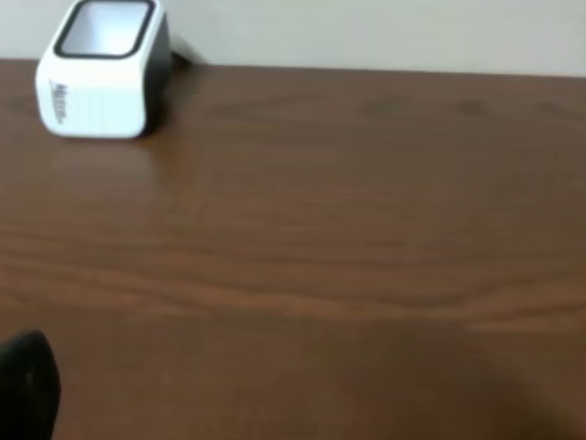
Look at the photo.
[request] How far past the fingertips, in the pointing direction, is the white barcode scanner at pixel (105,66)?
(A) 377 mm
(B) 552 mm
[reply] (A) 377 mm
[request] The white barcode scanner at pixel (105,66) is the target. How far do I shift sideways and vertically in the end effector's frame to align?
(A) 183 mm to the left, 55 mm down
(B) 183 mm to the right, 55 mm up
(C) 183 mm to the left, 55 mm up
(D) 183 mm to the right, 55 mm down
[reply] (A) 183 mm to the left, 55 mm down
